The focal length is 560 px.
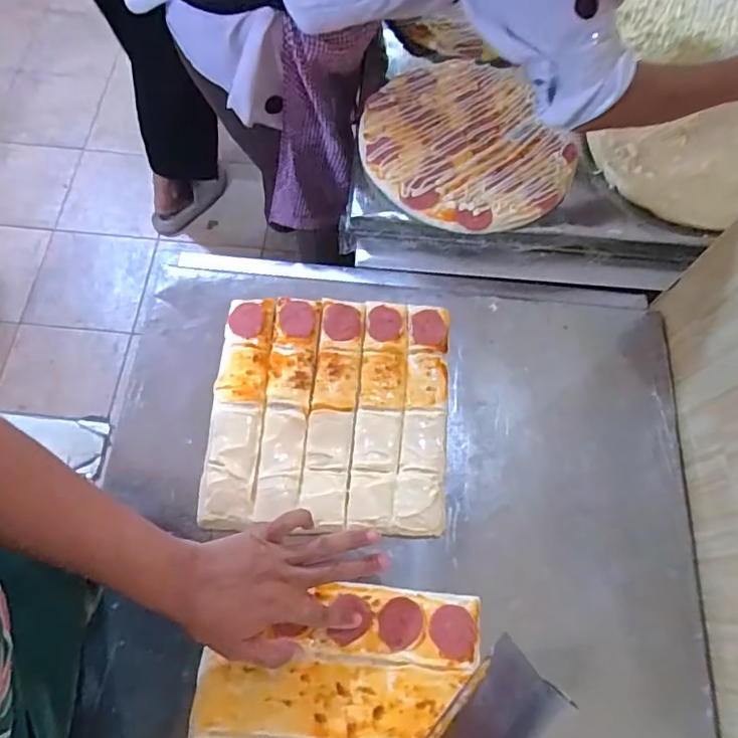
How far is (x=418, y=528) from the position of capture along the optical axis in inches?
22.12

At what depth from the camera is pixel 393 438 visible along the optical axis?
1.932ft

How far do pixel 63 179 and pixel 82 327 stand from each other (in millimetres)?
563

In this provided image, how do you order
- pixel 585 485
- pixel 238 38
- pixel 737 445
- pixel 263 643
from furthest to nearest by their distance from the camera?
pixel 238 38 > pixel 585 485 > pixel 737 445 > pixel 263 643

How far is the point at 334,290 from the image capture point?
2.149 feet

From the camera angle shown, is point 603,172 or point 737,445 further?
point 603,172

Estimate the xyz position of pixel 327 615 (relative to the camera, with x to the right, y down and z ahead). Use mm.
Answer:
(-37, 219, 498)

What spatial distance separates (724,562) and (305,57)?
2.419 feet

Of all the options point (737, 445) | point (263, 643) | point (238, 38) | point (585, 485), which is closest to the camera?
point (263, 643)

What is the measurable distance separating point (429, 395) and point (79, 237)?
1401mm

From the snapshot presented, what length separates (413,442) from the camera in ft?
1.93

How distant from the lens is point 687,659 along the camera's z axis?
524mm

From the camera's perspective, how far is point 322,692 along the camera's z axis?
0.50 metres

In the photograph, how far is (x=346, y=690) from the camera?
19.71 inches

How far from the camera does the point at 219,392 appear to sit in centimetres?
59.5

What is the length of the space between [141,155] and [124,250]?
366 millimetres

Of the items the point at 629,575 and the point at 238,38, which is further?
the point at 238,38

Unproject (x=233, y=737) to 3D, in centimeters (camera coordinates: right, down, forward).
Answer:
(-11.7, 31.8, 48.4)

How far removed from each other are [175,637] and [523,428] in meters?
0.41

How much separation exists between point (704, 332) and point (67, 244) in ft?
5.24

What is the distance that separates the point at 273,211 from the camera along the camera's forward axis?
1.01m

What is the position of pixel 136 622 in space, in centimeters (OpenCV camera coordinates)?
(-22.2, 24.2, 53.4)

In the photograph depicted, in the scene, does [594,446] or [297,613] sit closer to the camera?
[297,613]
